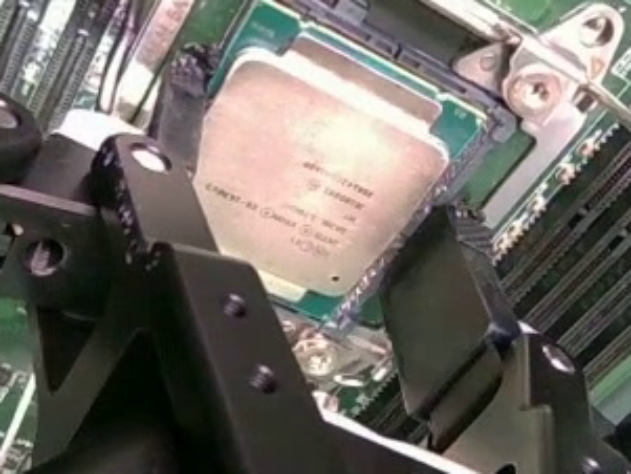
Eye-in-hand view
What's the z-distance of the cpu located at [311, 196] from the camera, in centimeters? 14.9cm
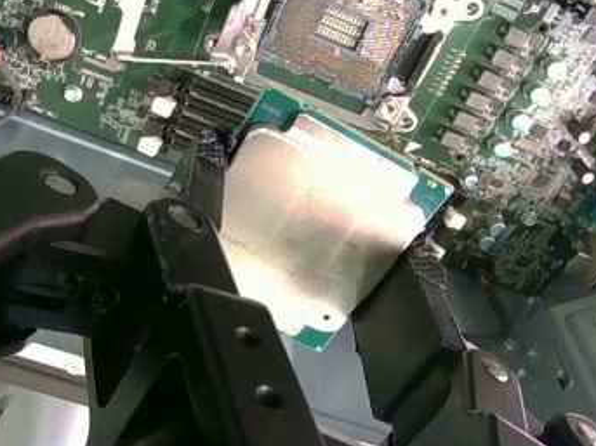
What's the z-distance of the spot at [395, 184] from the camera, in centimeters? 15.0cm
